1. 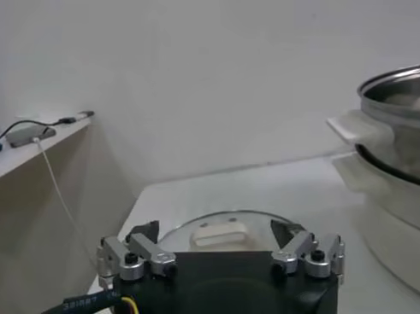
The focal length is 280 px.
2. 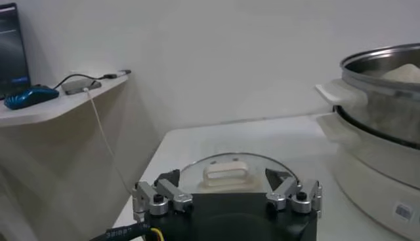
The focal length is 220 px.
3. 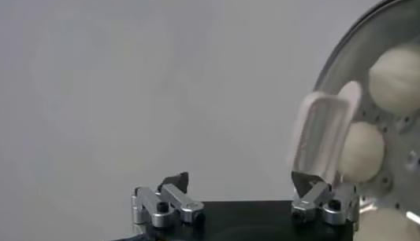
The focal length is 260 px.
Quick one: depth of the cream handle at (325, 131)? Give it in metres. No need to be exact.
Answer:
I'd say 0.25 metres.
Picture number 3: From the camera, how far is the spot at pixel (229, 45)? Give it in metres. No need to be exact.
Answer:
Maybe 0.59 metres.
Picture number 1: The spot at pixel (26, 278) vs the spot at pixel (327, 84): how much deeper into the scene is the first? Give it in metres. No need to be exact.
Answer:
It's 0.24 metres deeper.
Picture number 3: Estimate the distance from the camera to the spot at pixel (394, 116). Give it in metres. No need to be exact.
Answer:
I'd estimate 0.30 metres.
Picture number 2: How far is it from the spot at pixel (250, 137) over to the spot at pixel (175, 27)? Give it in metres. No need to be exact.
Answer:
Somewhere around 0.39 metres.
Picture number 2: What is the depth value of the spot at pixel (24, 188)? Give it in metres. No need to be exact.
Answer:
0.94 metres.
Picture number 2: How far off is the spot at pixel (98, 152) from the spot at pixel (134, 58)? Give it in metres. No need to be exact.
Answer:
0.40 metres
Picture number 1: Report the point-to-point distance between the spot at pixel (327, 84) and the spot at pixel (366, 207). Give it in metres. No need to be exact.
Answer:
roughly 0.36 metres
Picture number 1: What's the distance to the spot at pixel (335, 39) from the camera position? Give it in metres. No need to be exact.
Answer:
About 0.62 metres from the camera.
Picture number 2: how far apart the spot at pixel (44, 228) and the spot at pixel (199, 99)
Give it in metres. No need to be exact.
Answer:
Best guess: 1.01 metres.
